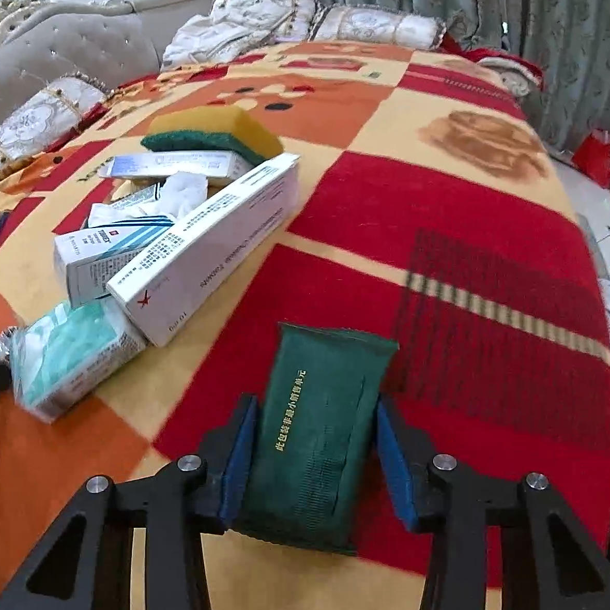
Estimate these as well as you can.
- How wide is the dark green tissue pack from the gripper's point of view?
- 1.5 inches
